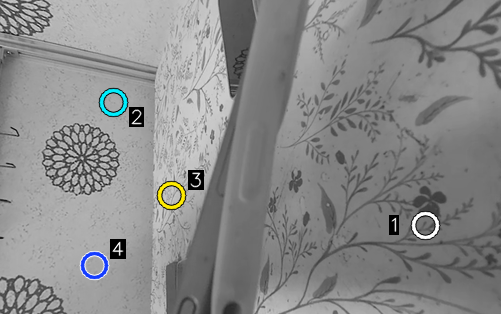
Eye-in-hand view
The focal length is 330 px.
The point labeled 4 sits 71.0cm from the camera.
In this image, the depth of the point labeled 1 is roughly 15.1cm.
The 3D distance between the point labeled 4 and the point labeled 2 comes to 39.3cm.
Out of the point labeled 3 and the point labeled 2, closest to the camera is the point labeled 3.
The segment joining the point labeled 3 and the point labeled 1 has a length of 49.1cm.
